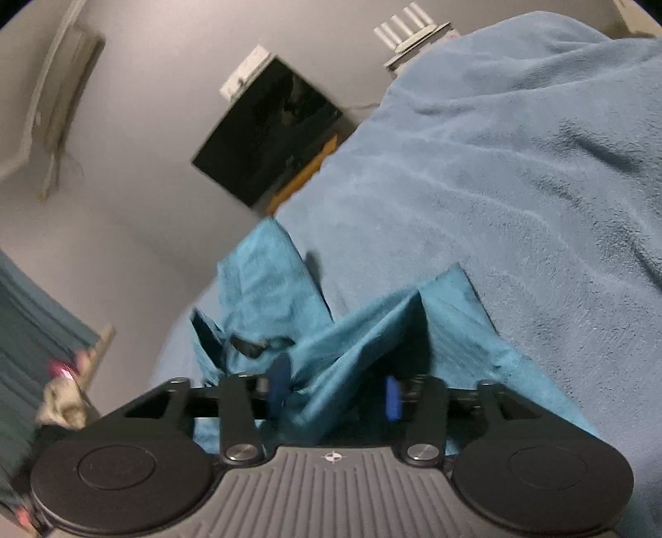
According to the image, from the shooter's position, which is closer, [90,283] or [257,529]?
[257,529]

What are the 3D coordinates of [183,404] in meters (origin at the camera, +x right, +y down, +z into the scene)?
(-0.042, 0.032, 0.075)

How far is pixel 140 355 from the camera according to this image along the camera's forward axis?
1.890 metres

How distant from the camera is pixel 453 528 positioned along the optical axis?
37 mm

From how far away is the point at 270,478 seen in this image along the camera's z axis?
0.052 m

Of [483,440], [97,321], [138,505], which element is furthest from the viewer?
[97,321]

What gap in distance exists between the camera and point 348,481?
0.170 ft

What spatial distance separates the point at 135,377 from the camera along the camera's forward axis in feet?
5.890

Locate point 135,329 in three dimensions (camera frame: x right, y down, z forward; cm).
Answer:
(-147.9, 28.5, 194.0)

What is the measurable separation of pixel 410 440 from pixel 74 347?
2.431 meters

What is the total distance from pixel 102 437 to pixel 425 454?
74mm

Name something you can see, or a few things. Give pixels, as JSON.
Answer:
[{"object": "blue blanket", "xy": [516, 165]}, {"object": "garment", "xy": [372, 326]}]

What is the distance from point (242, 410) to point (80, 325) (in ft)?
7.797

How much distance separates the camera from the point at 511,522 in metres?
0.034

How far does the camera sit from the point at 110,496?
0.035 meters

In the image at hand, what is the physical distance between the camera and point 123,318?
6.252 feet

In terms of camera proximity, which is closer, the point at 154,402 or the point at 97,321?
the point at 154,402

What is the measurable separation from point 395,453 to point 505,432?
0.027 metres
